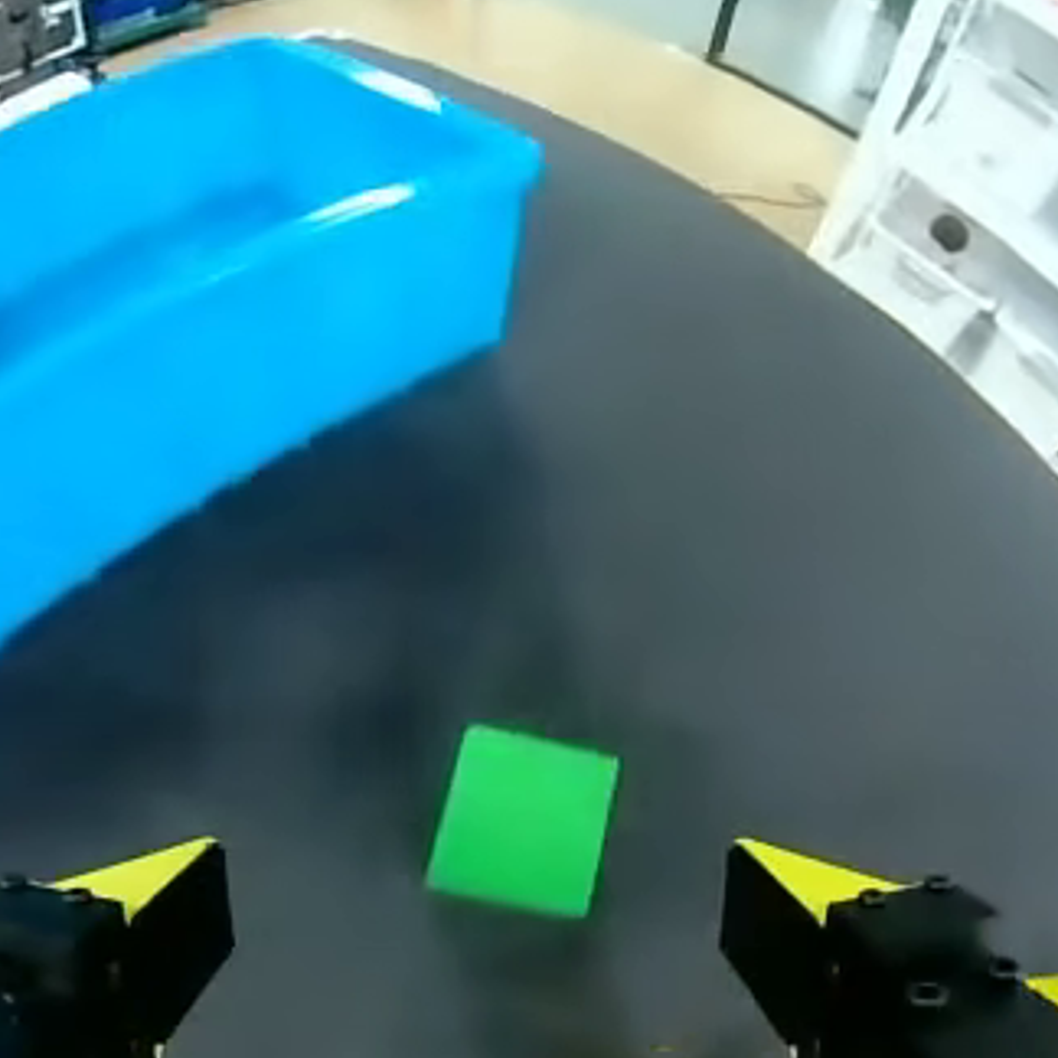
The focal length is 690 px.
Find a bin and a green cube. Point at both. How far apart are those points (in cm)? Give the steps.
Bin: at (266, 256), depth ~ 12.0 cm
Green cube: at (527, 811), depth ~ 11.6 cm
Difference across the image ~ 11.8 cm
Depth difference = 12.0 - 11.6 = 0.4 cm
Distance = sqrt(difference across the image**2 + depth difference**2) = sqrt(11.8**2 + 0.4**2) = 11.8 cm
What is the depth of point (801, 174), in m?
1.650
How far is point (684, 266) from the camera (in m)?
0.234
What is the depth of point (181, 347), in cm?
12.6
